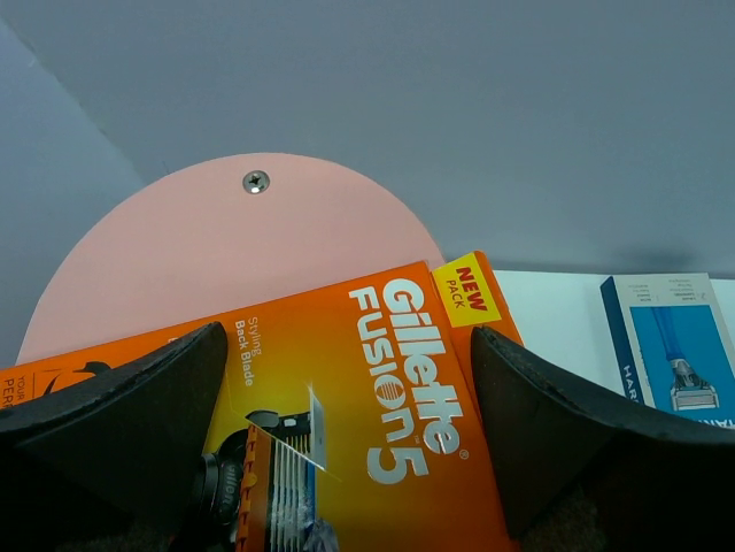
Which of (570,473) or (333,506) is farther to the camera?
(333,506)

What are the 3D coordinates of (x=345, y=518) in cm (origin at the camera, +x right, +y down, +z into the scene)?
(-0.5, 6.3, 12.0)

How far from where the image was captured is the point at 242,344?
144 mm

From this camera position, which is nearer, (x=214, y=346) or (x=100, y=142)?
(x=214, y=346)

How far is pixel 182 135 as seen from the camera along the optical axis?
1.269 feet

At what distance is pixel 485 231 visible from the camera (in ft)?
1.649

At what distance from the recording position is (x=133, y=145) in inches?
15.88

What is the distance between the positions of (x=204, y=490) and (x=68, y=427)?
65 mm

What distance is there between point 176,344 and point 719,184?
471mm

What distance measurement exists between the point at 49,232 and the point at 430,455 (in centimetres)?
34.1

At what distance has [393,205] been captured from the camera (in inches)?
7.65

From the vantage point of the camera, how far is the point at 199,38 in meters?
0.297

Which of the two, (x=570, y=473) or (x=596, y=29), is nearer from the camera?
(x=570, y=473)

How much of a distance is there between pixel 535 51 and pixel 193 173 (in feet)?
0.748

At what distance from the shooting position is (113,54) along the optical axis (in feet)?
1.026

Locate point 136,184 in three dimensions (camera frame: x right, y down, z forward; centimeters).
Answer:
(-22.6, -9.5, 44.2)

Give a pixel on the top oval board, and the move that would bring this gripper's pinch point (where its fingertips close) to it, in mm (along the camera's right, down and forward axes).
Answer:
[230, 242], offset (-53, -34, 45)

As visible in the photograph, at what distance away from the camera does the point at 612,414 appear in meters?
0.077
